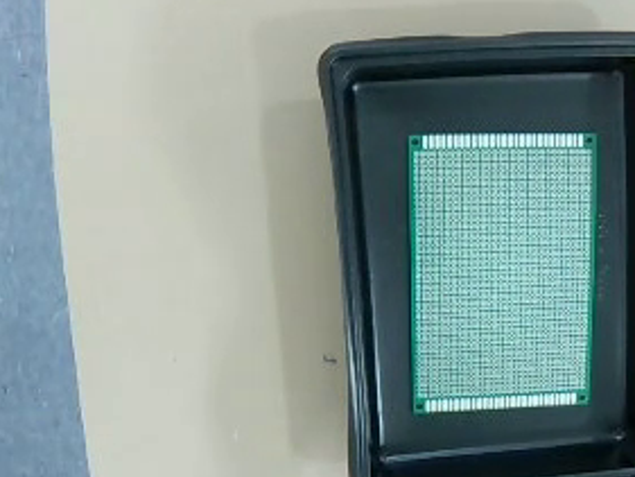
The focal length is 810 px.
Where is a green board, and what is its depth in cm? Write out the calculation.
Pixel: (502, 202)
Edge pixels: (502, 134), (502, 408)
Size in the image = 408 - 134 = 274 px
Actual size ~ 11.8 cm
Distance = focal length * actual size / size in the image = 810 * 11.8 / 274 = 34.9 cm
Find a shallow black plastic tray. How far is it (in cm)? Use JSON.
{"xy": [606, 84], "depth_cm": 31.5}
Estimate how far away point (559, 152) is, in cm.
32.5
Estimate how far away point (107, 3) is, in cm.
30.8
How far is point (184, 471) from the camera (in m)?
0.36
